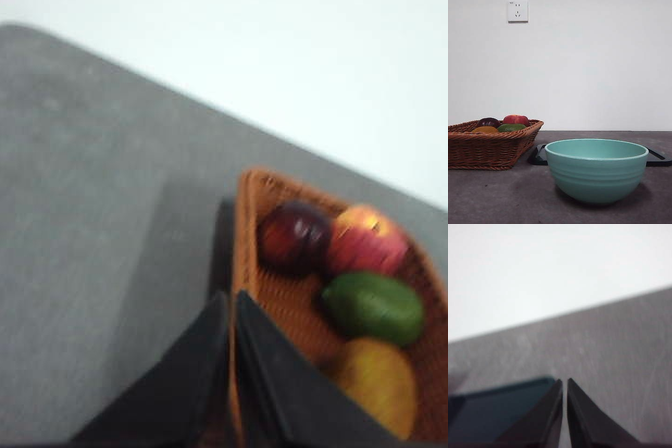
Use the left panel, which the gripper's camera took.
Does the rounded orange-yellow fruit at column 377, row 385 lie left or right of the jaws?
Right
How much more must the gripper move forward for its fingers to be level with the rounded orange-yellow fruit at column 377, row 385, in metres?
About 0.129 metres
